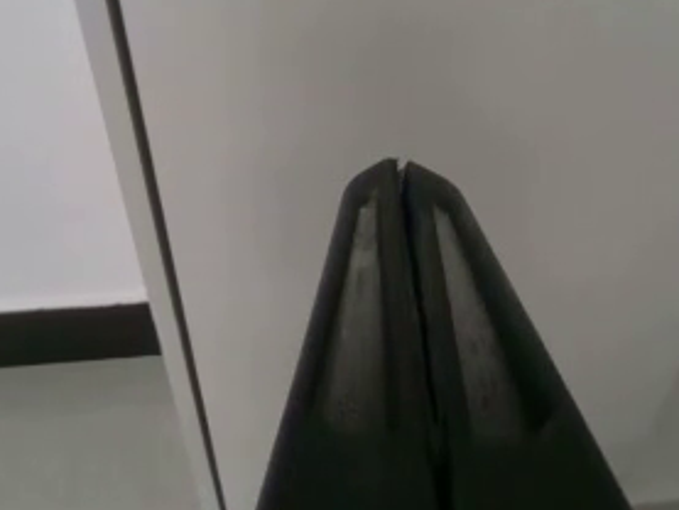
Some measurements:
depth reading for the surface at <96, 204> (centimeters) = 62.3
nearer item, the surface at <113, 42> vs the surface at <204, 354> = surface at <113, 42>
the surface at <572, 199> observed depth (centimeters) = 29.4
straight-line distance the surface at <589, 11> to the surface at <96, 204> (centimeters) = 46.9
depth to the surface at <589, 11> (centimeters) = 23.8
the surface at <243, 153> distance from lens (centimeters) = 24.9
